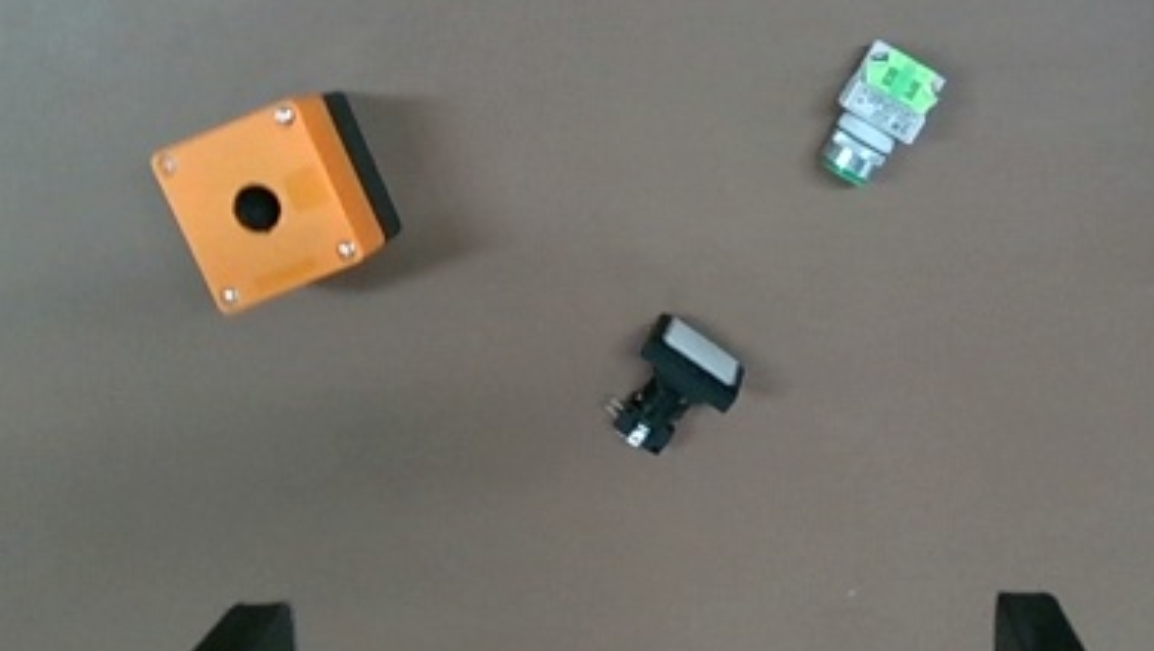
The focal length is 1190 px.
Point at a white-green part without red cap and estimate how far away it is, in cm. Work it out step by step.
Position in the image: (889, 96)
Endpoints: (840, 175), (914, 59)
Apparent size = sqrt((914 - 840)^2 + (175 - 59)^2) = 138 px
Actual size: about 6.3 cm
Depth = focal length * actual size / apparent size = 1190 * 6.3 / 138 = 54.3 cm
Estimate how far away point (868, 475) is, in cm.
59.7
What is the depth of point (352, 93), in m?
0.570
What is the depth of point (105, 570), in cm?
61.0
